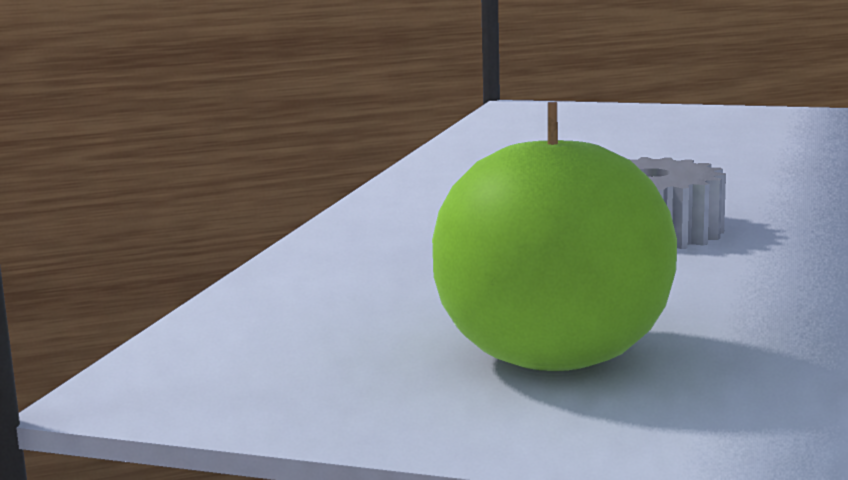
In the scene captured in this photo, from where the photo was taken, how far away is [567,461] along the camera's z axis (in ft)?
0.92

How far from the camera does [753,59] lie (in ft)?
3.15

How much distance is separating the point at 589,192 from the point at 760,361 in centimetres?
6.8

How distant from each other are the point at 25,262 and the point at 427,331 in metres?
0.54

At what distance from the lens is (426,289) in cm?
39.8

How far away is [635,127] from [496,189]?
32.8 centimetres

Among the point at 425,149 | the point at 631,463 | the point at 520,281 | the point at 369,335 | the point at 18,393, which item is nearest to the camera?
the point at 631,463

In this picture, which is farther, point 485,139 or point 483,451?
point 485,139

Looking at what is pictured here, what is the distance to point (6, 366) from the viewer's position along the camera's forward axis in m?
0.30

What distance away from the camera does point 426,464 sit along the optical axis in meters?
0.28

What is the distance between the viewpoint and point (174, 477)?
0.91m

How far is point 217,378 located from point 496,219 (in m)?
0.08

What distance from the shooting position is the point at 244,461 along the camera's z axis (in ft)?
0.95

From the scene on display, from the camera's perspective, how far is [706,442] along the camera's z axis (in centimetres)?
28.8

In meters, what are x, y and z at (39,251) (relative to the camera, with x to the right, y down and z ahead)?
(-0.244, 0.007, 0.840)

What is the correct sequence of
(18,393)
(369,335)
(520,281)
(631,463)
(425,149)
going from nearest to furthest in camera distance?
(631,463)
(520,281)
(369,335)
(425,149)
(18,393)

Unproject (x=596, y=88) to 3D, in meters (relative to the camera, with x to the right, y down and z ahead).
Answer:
(0.121, -0.106, 0.929)

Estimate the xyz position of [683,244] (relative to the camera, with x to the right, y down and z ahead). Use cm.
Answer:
(8.4, 0.1, 42.9)

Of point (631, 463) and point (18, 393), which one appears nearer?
point (631, 463)

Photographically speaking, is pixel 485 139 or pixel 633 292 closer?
pixel 633 292

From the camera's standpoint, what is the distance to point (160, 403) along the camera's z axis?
31.9 centimetres

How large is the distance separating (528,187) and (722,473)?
0.08 meters

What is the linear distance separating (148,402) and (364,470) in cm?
6.7
